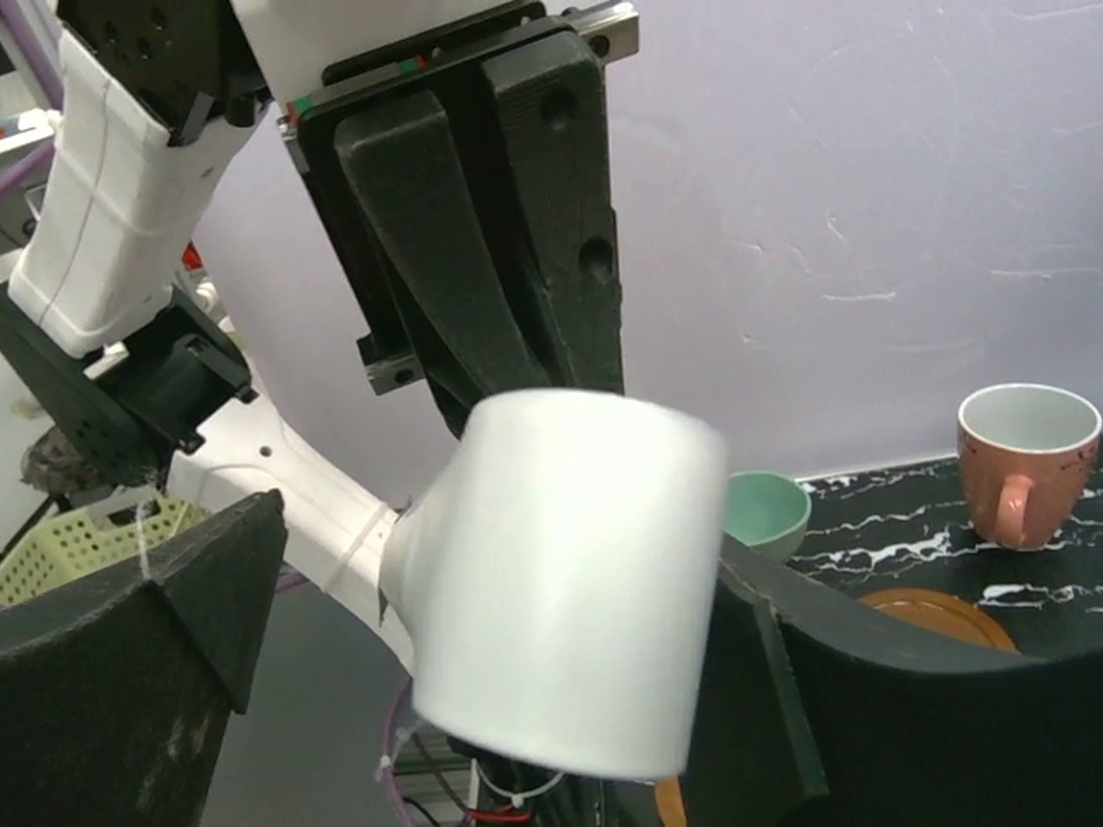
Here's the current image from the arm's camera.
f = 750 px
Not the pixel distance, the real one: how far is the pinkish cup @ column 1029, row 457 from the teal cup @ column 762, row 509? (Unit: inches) 7.3 inches
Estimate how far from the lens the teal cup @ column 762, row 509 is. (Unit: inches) 23.7 inches
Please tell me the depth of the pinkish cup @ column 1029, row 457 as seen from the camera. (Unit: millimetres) 482 millimetres
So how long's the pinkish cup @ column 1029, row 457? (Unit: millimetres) 120 millimetres
